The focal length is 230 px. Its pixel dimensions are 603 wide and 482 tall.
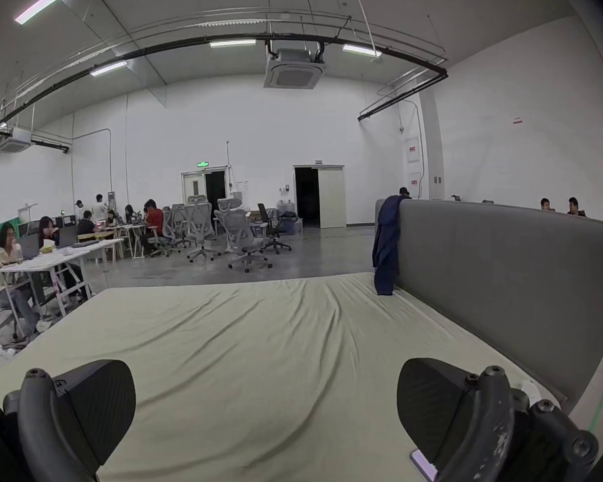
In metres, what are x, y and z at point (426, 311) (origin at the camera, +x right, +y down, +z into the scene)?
(0.606, 0.327, 0.991)

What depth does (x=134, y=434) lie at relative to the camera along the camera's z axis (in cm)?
33.5

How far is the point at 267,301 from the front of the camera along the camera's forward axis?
119.2 cm

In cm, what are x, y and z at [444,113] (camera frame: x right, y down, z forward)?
(493.6, -421.5, 621.0)

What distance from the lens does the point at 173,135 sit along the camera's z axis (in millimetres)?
6205

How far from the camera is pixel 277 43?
4.560 meters

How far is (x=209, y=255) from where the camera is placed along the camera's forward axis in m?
4.365

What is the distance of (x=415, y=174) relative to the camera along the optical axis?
7.464 m

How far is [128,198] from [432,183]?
1005.1 centimetres

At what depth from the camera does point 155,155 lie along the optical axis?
6169mm

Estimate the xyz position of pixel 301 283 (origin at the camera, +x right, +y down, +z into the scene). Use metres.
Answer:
(0.002, 0.272, 1.467)

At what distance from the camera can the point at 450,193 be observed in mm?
6703

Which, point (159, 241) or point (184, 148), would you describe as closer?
point (159, 241)

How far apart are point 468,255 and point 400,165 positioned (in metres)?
8.302

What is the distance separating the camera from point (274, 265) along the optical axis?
147.35 inches

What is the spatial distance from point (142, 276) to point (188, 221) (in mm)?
1306

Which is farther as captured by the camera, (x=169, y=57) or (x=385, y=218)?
(x=169, y=57)

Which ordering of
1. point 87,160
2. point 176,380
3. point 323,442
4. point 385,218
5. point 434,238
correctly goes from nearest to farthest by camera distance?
point 323,442, point 176,380, point 434,238, point 385,218, point 87,160

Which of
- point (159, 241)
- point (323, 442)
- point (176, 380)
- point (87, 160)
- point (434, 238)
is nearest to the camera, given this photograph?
point (323, 442)

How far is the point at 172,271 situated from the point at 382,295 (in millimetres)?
3352

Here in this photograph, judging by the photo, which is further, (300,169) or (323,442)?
(300,169)

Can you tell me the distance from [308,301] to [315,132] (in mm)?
7144

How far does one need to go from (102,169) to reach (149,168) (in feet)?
6.341
